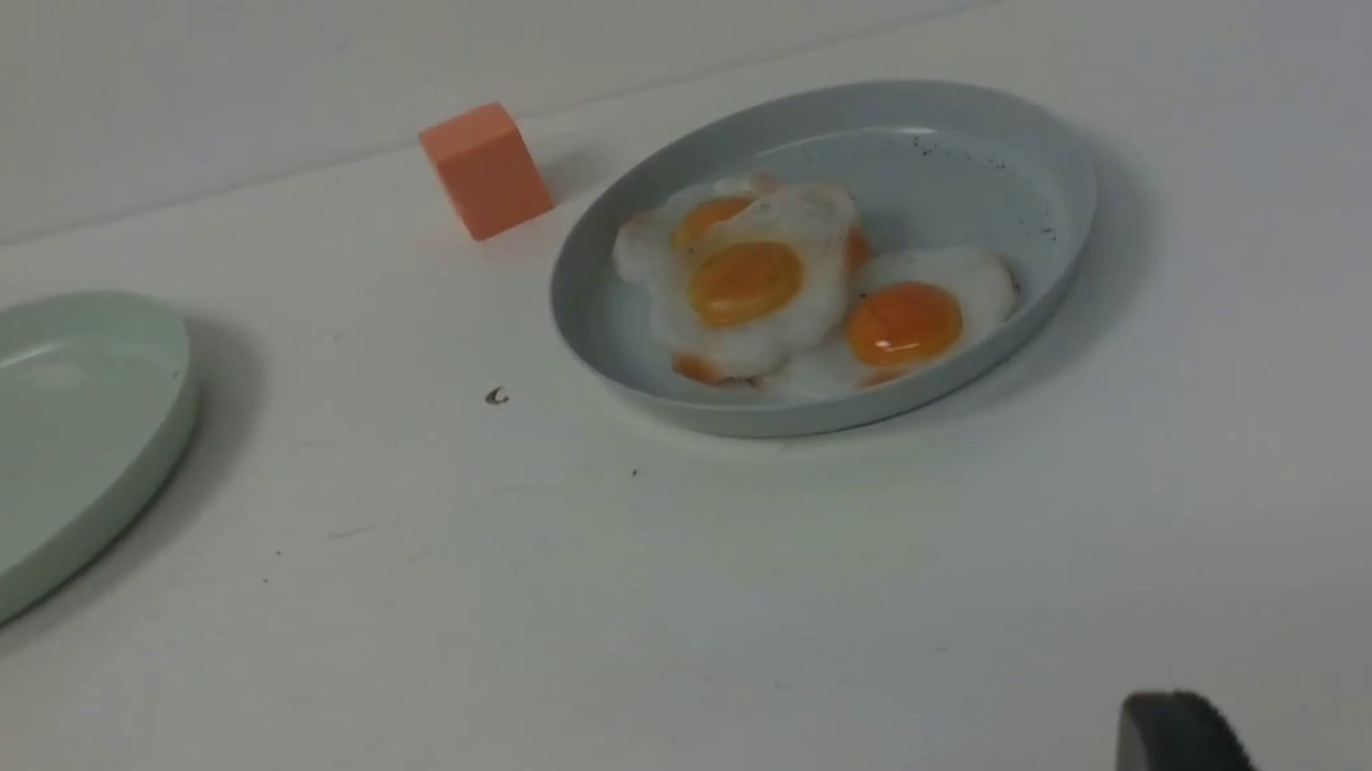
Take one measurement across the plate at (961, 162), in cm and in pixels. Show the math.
Actual size ≈ 18.5 cm
Edge pixels: (557, 327), (1096, 193)
Size in pixels = √((1096 - 557)² + (327 - 193)²) = 555 px
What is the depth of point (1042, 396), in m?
0.349
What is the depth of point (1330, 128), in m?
0.412
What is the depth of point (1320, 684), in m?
0.263
